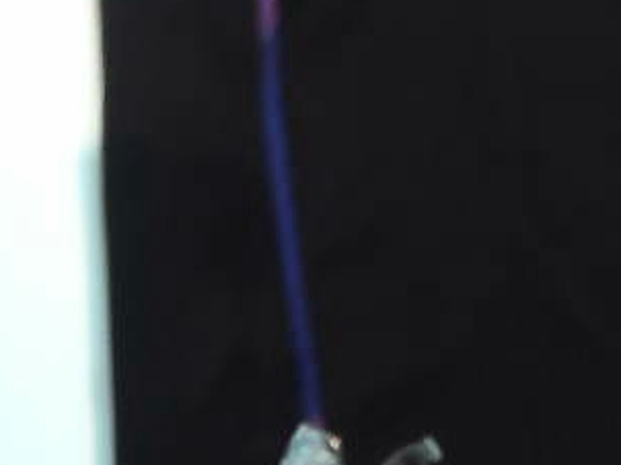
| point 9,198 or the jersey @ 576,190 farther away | jersey @ 576,190 |
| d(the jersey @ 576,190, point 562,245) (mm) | 14 |
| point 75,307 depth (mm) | 170 |
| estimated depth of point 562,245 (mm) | 217 |
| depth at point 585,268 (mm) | 218 |
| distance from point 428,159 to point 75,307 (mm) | 82 |
